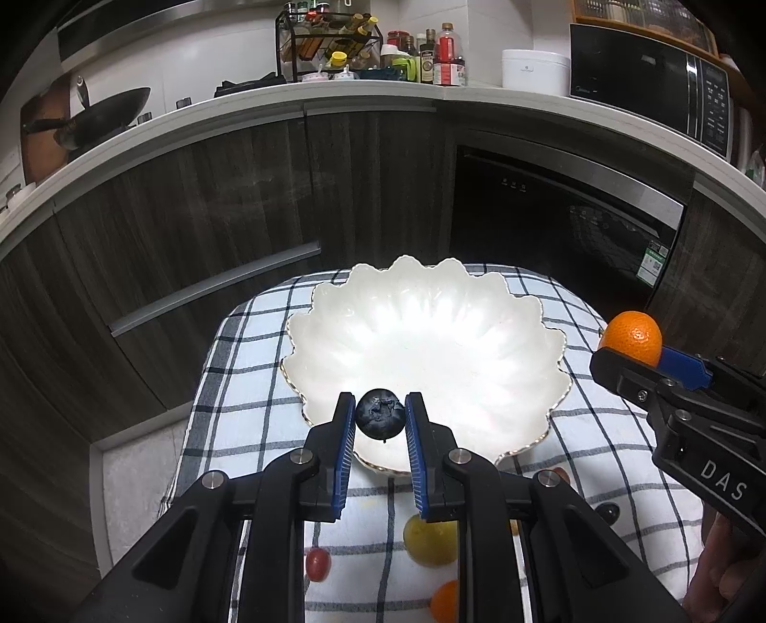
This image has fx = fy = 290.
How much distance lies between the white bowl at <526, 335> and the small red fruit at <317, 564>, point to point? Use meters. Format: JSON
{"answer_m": 0.313}

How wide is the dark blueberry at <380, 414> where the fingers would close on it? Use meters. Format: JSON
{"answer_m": 0.020}

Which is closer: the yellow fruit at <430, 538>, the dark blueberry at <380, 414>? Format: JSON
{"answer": "dark blueberry"}

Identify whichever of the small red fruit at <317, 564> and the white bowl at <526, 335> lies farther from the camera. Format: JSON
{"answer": "white bowl"}

